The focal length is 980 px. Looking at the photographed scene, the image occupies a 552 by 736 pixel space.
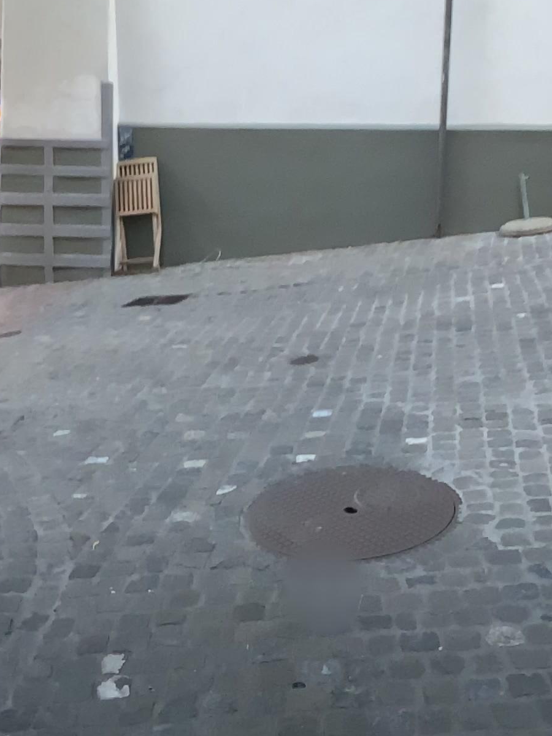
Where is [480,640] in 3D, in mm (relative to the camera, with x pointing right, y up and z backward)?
(499, -659, -2458)

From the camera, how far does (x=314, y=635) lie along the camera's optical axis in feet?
8.37

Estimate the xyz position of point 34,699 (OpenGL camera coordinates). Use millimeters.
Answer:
(-569, -777, -2401)

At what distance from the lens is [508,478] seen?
10.9 feet

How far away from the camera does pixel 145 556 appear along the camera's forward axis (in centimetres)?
307

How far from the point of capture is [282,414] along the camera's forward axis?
14.0 ft

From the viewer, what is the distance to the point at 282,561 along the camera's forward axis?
9.72 feet

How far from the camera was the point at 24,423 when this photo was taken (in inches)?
175

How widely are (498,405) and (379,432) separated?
52 cm

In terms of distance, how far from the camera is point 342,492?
134 inches

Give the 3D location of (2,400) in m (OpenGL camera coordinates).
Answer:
(-1.34, -0.16, -4.86)

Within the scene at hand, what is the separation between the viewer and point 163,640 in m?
2.60

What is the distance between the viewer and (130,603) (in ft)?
9.18
